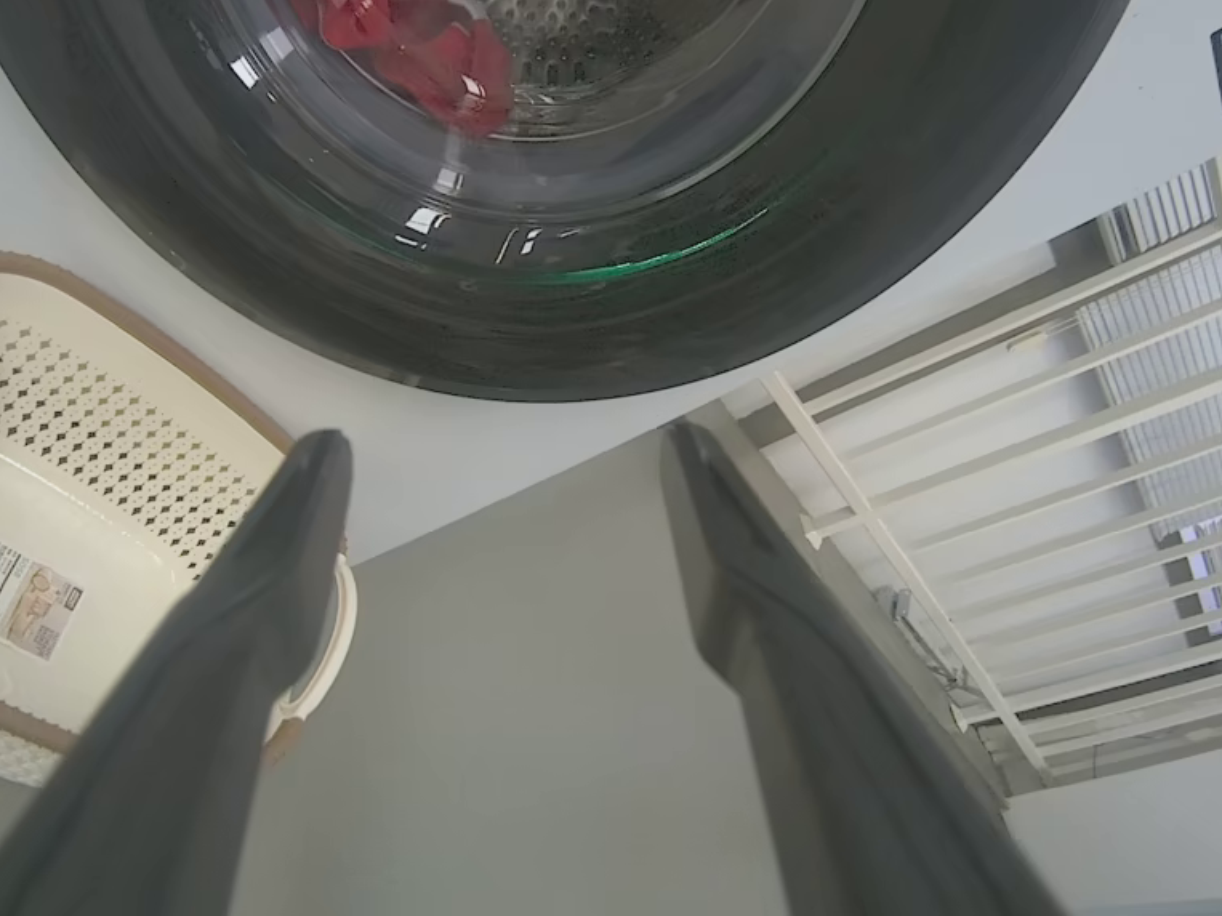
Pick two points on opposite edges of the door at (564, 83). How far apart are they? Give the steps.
Actual size ≈ 46.5 cm
Edge pixels: (12, 83), (1081, 83)
Apparent size = 1081 - 12 = 1069 px
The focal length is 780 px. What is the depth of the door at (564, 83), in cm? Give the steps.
Depth = focal length × actual size / apparent size = 780 × 46.5 / 1069 = 33.9 cm
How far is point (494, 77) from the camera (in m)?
0.462
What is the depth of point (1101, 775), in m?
2.408
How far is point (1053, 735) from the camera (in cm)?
238.1
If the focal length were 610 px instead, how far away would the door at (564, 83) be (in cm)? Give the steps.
Depth = focal length × actual size / apparent size = 610 × 46.5 / 1069 = 26.5 cm
